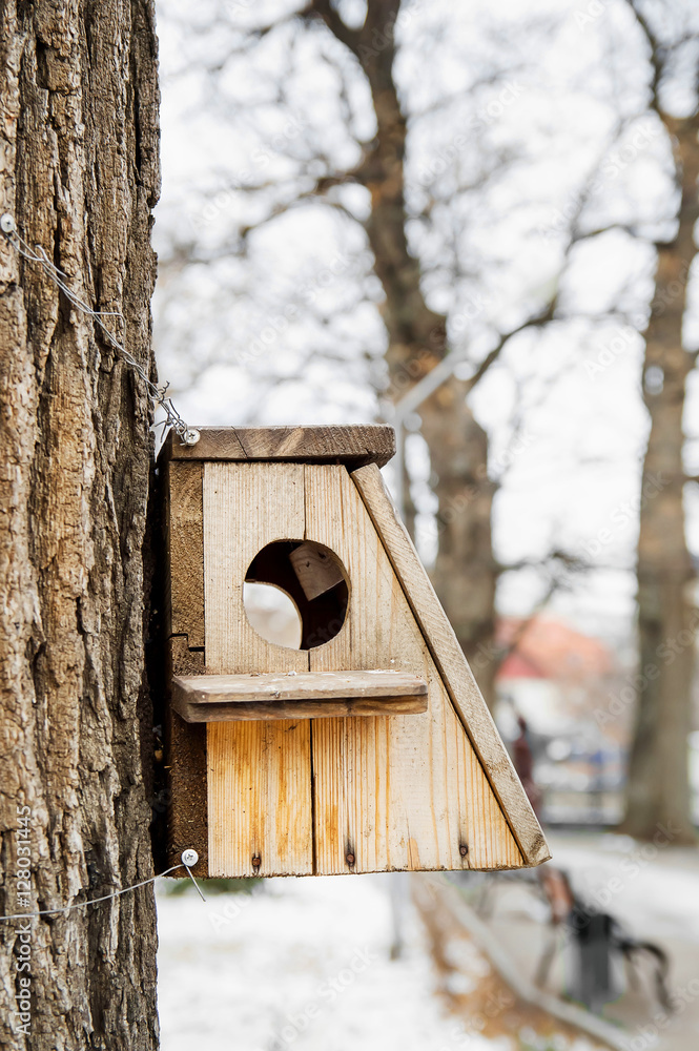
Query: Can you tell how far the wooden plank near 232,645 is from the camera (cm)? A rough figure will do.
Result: 83 cm
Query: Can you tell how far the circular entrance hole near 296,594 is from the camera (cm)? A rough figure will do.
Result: 102 cm
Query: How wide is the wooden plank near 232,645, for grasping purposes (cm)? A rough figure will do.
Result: 6 cm
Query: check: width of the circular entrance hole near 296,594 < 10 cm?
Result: yes
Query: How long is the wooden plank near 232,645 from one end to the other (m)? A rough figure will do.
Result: 0.26 m
